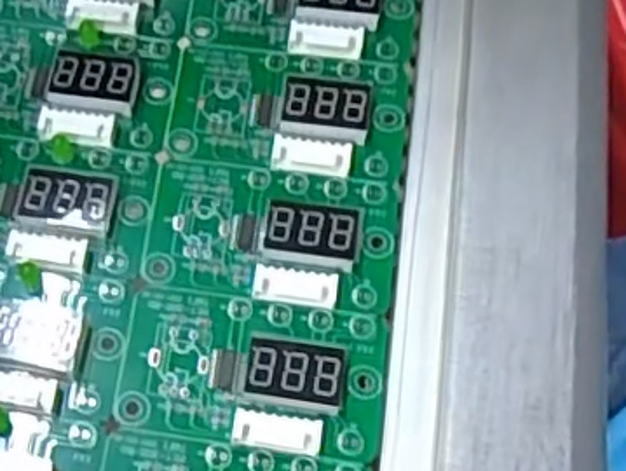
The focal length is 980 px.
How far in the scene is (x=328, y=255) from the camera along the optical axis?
0.244 metres

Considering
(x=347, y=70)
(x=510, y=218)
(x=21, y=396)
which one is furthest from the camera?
(x=347, y=70)

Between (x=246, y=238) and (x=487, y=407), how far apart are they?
7.1cm

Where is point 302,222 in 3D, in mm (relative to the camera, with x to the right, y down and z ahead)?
(-3, -3, 247)

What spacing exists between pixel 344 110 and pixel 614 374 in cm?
19.9

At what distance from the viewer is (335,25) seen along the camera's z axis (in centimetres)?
27.5

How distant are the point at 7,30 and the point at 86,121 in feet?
0.138

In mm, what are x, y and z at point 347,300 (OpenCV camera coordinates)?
(8, 16, 247)

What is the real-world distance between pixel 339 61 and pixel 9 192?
0.319 ft

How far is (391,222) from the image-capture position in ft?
0.844

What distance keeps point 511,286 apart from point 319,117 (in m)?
0.066

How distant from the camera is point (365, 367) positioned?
240mm

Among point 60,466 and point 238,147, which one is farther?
point 238,147

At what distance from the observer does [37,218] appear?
245 mm

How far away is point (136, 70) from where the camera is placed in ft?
0.859

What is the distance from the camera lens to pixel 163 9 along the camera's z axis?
27.9cm

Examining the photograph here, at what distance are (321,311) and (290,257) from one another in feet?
0.050

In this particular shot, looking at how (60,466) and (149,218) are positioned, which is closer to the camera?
(60,466)

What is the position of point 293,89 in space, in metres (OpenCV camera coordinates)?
(-0.005, -0.039, 0.263)

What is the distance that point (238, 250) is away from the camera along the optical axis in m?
0.250

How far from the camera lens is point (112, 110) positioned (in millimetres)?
257

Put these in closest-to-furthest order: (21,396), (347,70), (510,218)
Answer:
1. (21,396)
2. (510,218)
3. (347,70)
